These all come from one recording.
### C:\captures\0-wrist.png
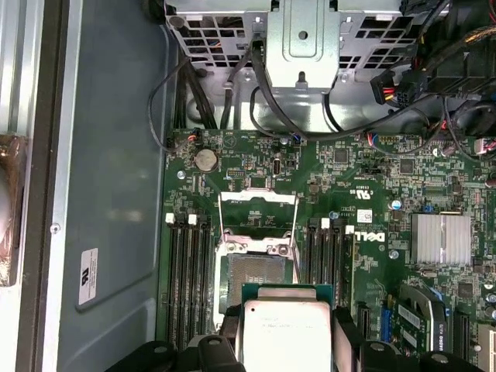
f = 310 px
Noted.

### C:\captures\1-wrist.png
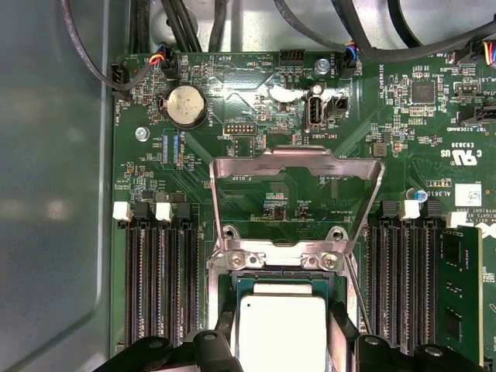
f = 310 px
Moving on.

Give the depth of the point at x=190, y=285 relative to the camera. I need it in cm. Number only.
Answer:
15.8
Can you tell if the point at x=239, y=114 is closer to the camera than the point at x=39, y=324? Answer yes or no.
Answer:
no
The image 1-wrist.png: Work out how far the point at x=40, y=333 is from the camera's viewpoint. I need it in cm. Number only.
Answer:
11.3
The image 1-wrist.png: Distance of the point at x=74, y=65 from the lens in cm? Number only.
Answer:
13.3
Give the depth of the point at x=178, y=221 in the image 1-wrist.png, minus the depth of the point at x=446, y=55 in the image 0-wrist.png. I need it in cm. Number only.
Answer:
-4.3
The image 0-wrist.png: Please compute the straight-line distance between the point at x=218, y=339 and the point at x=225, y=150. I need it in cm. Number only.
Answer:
19.8
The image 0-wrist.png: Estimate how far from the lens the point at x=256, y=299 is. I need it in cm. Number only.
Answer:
14.8
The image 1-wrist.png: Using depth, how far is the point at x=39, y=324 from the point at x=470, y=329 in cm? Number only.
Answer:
17.1
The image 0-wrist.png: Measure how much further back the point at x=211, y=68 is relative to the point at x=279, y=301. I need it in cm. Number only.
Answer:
15.3
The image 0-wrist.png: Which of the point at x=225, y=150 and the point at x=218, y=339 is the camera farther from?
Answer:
point at x=225, y=150
